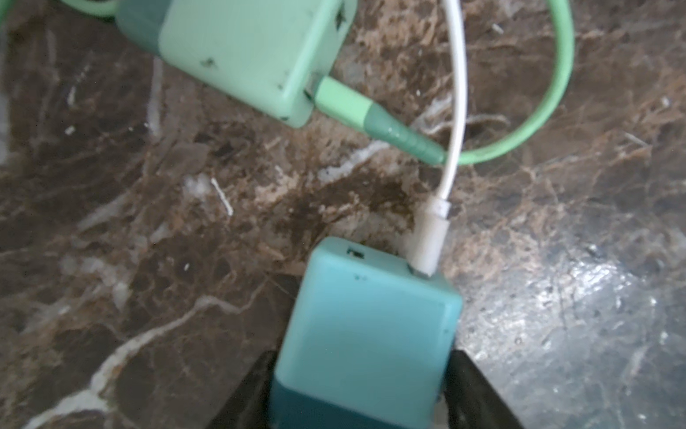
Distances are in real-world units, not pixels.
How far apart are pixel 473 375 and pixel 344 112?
0.073 meters

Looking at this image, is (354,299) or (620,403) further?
(620,403)

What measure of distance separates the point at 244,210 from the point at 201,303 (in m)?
0.033

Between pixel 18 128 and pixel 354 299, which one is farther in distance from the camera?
pixel 18 128

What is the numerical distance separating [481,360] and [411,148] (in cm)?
7.0

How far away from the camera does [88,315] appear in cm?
10.9

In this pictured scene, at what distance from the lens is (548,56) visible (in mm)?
84

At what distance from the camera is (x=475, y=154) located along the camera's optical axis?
0.085 meters

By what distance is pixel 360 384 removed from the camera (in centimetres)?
7.4

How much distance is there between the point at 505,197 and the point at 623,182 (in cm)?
3.7

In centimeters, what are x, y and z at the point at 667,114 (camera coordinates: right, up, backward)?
(10.0, 2.9, -8.2)

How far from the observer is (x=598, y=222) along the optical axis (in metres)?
0.088

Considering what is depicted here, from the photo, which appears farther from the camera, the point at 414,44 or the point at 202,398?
the point at 202,398

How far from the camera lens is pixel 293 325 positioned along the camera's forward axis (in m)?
0.076

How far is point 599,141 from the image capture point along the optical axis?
0.280 ft

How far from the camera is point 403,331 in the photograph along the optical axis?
7.3 cm

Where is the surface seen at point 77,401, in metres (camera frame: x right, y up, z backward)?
(-0.092, -0.060, -0.113)

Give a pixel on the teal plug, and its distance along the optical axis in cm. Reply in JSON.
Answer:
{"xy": [365, 323], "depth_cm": 7.3}
